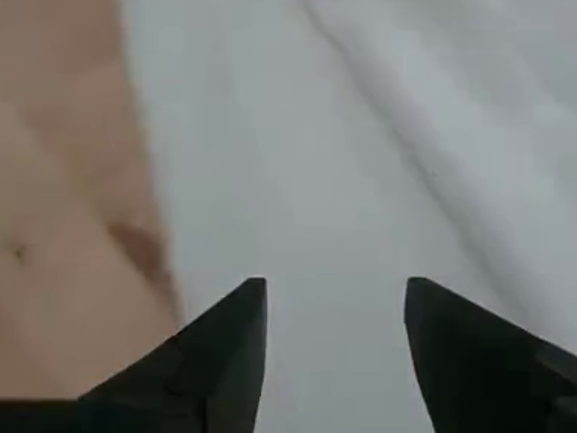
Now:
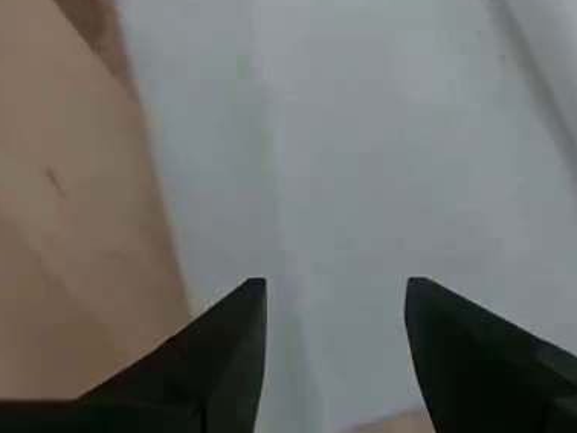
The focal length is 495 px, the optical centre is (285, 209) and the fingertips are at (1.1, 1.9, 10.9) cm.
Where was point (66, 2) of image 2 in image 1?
[129, 244]
